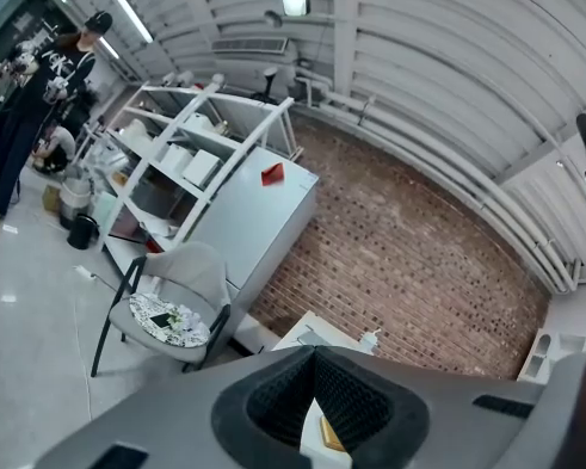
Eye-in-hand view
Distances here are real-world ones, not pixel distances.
Q1. Please give distance of the point at (402, 177) from the point at (245, 100).
A1. ~1.69 meters

Q2. Please give distance of the point at (431, 201) from the point at (312, 308).
A2. ~1.65 meters

Q3. Please give distance of the point at (261, 319) from the point at (388, 131).
A3. ~2.18 meters

Q4. How far into the scene is the point at (261, 319), counting from the camera?
A4. ~1.56 meters

